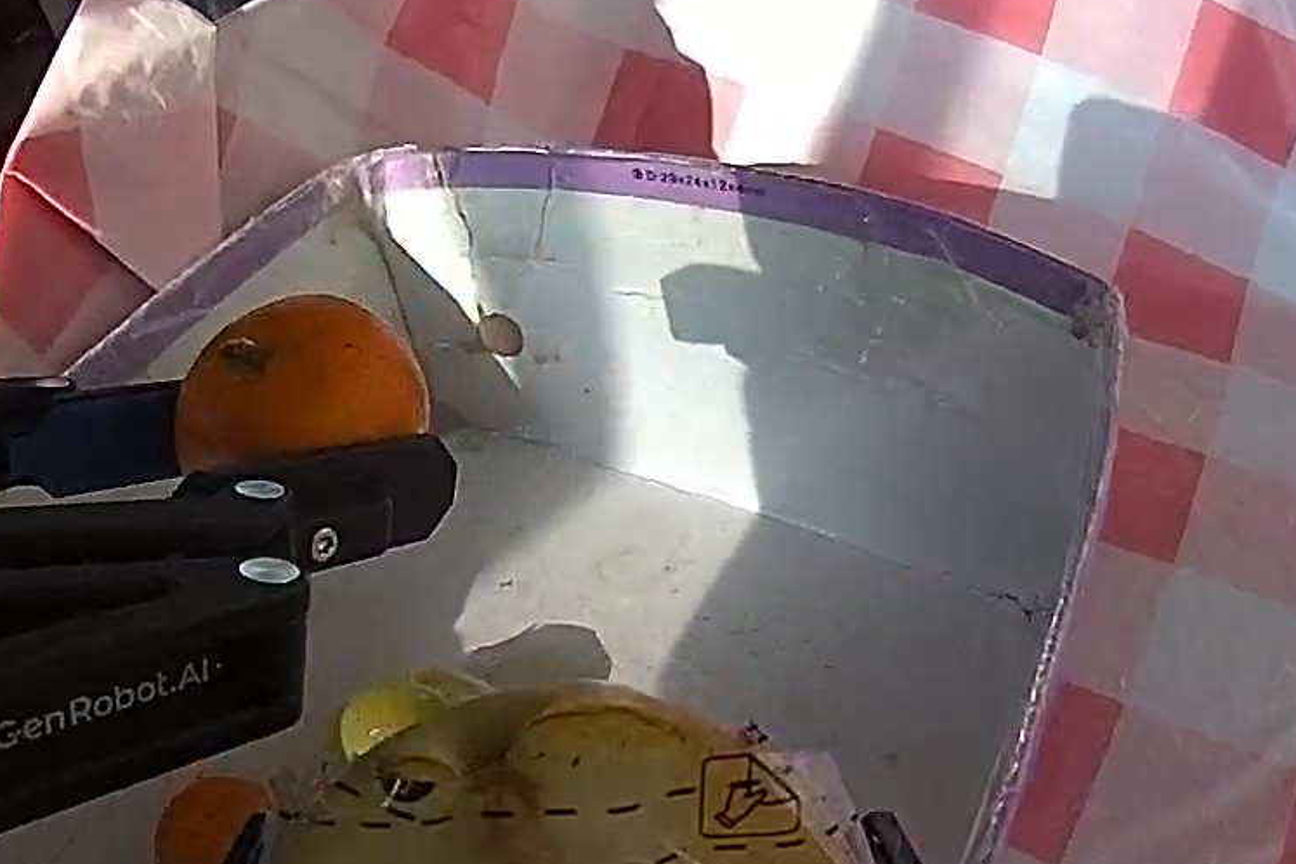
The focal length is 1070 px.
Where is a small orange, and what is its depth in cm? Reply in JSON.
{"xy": [307, 370], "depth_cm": 17.1}
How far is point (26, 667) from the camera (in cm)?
9.3
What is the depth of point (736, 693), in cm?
30.2
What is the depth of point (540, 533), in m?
0.359
